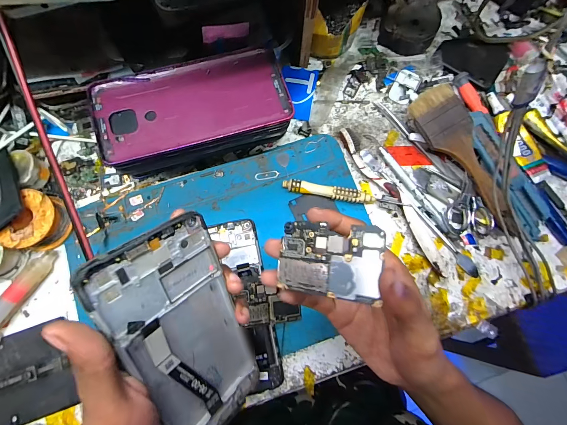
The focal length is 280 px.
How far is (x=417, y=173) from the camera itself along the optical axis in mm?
305

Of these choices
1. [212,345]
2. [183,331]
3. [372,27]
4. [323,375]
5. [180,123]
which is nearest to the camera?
[183,331]

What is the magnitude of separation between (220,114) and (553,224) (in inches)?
13.74

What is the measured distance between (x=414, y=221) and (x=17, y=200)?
0.372 metres

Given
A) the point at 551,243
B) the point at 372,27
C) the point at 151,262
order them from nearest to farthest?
the point at 151,262
the point at 551,243
the point at 372,27

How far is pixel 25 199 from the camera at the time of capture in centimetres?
25.8

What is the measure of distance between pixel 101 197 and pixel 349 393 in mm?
371

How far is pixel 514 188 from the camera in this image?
28.6 centimetres

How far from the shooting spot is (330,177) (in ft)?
0.989

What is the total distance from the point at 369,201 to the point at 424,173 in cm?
7.5

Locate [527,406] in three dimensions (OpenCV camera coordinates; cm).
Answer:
(95.9, 76.2, 111.7)

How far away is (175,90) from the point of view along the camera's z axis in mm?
245

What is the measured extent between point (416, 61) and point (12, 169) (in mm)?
437

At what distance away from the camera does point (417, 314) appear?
15.4 cm

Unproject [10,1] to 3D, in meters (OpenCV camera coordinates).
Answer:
(-0.147, -0.114, 0.153)

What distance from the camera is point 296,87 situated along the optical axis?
1.039 feet

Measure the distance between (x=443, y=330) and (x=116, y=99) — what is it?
36.4cm

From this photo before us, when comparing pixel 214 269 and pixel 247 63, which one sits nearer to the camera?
pixel 214 269

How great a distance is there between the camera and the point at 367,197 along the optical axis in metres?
0.285

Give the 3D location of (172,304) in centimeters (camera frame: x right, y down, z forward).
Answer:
(-6.6, 5.5, 16.8)

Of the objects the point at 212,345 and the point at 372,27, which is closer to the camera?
the point at 212,345

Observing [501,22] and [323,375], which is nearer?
[323,375]

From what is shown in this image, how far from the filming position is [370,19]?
0.341 metres
